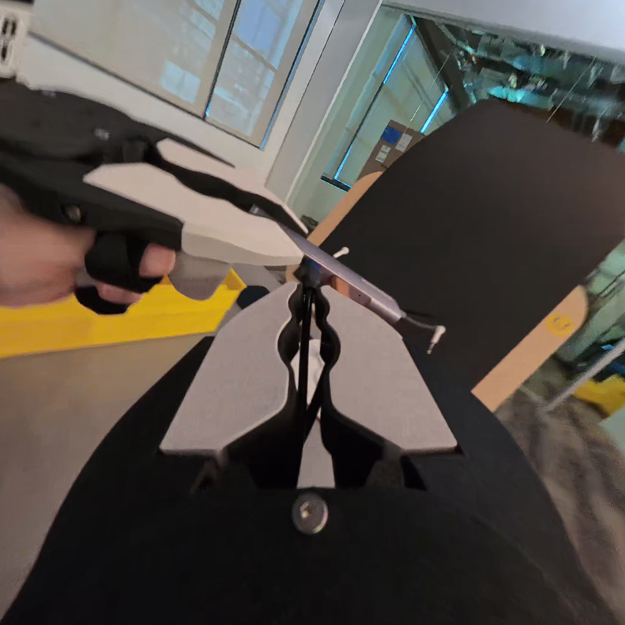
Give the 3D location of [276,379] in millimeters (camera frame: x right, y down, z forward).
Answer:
(-10, 18, 81)

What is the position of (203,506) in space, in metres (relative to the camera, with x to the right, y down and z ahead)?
(-0.019, 0.033, 0.052)

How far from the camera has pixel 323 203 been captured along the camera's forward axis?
14.641ft

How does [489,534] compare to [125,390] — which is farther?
[125,390]

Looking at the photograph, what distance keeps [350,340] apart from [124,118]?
166 mm

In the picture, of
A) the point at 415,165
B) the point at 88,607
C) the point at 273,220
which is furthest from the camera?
the point at 415,165

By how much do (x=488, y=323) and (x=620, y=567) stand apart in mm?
2418

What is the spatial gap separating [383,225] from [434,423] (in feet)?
1.32

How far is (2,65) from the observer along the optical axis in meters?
0.13

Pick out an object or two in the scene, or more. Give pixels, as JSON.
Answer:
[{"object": "black usb-c cable", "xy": [305, 352]}]

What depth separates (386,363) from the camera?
0.282 feet

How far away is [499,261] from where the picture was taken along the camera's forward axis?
367 millimetres

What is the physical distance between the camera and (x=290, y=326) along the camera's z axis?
10.2 centimetres

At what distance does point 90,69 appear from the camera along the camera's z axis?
2026 mm

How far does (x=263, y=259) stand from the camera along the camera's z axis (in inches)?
5.50

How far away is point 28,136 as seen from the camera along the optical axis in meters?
0.11

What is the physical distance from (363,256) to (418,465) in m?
0.39

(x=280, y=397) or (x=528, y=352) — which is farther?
(x=528, y=352)
